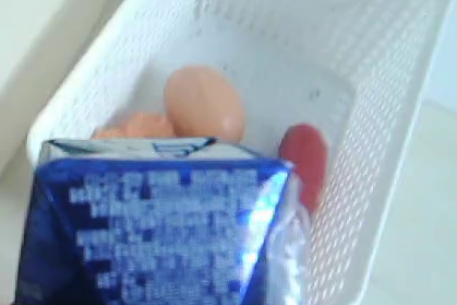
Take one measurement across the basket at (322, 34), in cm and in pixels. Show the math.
Actual size ≈ 14.7 cm
Edges: (121, 6), (402, 158)
Size in pixels = sqrt((402 - 121)^2 + (158 - 6)^2) = 319 px
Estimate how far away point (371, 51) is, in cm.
34.3
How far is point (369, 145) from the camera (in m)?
0.281
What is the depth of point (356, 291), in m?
0.206
